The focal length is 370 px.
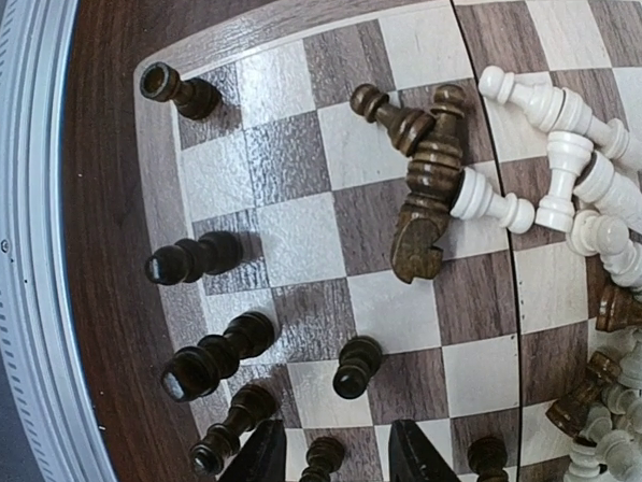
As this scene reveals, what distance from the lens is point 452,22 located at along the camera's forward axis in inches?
4.38

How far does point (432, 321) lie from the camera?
4.80 inches

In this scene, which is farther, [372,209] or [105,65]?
[105,65]

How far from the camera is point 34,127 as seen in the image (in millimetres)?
200

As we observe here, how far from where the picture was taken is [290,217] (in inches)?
5.20

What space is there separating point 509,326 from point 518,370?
0.061ft

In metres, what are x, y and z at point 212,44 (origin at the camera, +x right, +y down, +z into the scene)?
(-0.046, -0.083, 0.135)

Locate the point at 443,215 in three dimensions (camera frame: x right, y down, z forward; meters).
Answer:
(0.037, -0.008, 0.106)

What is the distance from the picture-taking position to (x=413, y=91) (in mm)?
117

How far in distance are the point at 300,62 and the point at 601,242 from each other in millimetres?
120

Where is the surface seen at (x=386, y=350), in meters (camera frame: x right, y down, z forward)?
(0.024, 0.039, 0.127)

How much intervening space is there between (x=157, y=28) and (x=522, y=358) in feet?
0.787

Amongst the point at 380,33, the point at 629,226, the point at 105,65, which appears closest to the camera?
the point at 629,226

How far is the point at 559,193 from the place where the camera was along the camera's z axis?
0.098 m

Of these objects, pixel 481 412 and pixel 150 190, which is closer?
pixel 481 412

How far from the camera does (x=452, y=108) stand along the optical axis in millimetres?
101

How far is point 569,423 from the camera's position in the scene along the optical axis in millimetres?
96

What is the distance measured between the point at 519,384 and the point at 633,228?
7.0 cm

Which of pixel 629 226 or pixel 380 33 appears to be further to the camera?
pixel 380 33

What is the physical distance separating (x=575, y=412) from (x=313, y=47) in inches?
6.49

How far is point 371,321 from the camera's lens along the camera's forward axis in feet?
0.418

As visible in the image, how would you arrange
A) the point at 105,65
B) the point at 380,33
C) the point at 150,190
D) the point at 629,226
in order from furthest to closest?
the point at 105,65
the point at 150,190
the point at 380,33
the point at 629,226
